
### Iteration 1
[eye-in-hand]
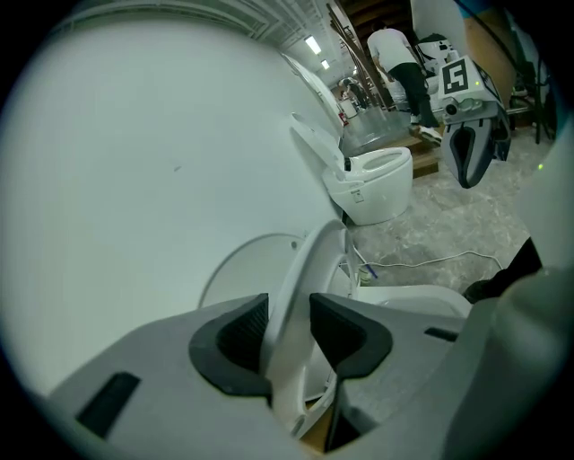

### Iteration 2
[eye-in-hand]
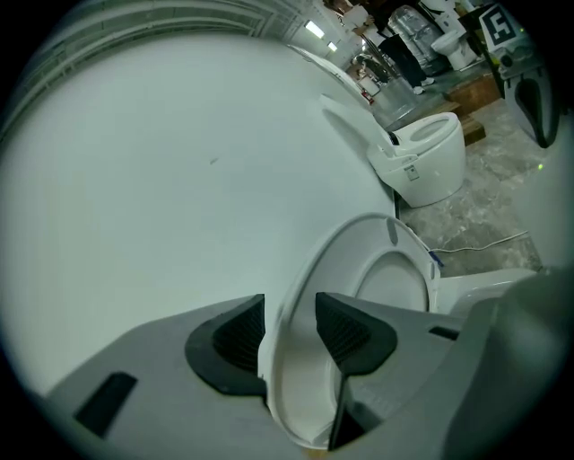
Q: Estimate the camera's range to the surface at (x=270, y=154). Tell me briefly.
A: Maybe 40.7 cm.
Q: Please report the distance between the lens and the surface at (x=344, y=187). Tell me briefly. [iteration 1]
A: It's about 85.7 cm away.
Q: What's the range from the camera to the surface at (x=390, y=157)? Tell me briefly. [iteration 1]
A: It's roughly 78.9 cm from the lens.
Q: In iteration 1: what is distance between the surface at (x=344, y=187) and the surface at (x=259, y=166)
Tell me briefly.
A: I'd say 58.4 cm.
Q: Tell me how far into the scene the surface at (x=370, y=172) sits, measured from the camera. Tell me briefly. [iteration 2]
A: It's roughly 78.5 cm from the lens.
